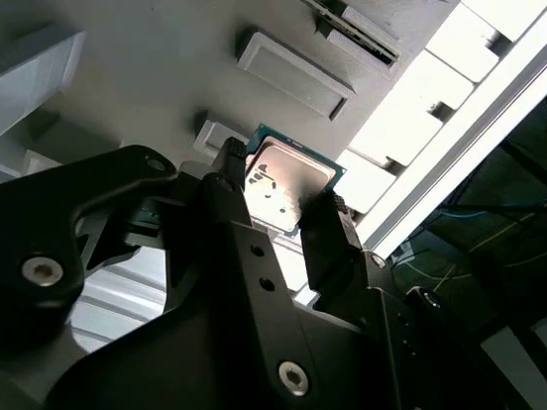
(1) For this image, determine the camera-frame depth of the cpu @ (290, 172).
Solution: I'd estimate 14.6 centimeters.
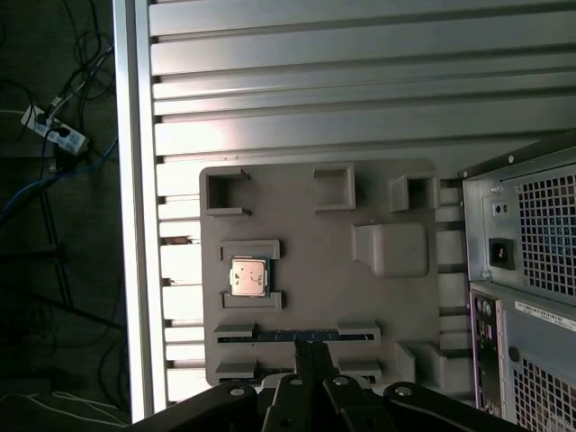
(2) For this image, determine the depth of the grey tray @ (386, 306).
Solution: I'd estimate 32.8 centimeters.
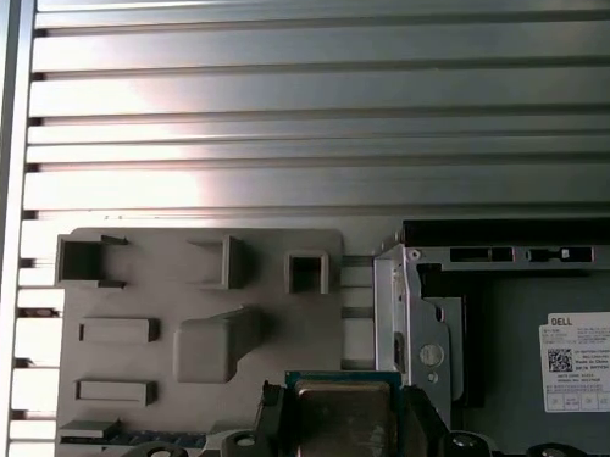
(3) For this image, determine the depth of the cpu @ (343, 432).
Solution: I'd estimate 15.0 centimeters.
